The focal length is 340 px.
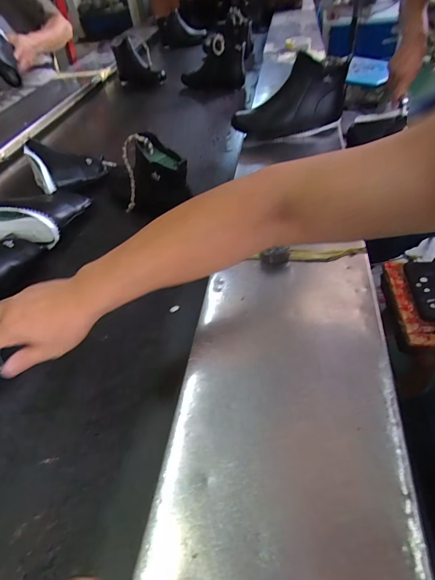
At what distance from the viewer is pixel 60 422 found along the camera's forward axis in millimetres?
409

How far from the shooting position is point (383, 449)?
31.3cm

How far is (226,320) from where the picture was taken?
433 millimetres

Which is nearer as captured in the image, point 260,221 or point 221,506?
point 221,506

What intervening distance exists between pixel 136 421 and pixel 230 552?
0.17 m

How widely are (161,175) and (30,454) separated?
454 mm

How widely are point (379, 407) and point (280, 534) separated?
0.497 ft

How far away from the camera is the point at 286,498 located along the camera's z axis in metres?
0.29

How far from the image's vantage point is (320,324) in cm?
41.8

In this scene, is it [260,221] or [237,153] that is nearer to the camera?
[260,221]

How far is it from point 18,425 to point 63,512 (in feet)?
0.41

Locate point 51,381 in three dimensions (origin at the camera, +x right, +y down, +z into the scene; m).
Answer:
(-0.221, 0.122, 0.450)

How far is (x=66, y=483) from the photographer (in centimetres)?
36.0

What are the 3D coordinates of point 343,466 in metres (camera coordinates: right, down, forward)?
(0.115, 0.161, 0.308)

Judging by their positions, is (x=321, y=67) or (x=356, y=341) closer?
(x=356, y=341)

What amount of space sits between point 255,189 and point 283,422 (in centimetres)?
23.6

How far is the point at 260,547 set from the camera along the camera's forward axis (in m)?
0.27

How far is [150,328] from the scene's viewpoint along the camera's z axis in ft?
1.61

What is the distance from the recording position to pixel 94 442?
38.7 cm

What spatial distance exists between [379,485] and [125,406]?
279 millimetres

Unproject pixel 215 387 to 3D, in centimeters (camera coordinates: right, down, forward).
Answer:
(-0.2, 10.7, 36.8)

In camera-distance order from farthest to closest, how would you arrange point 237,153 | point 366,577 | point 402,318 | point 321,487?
point 237,153 → point 402,318 → point 321,487 → point 366,577

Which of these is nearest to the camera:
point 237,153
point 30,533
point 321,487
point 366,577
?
point 366,577
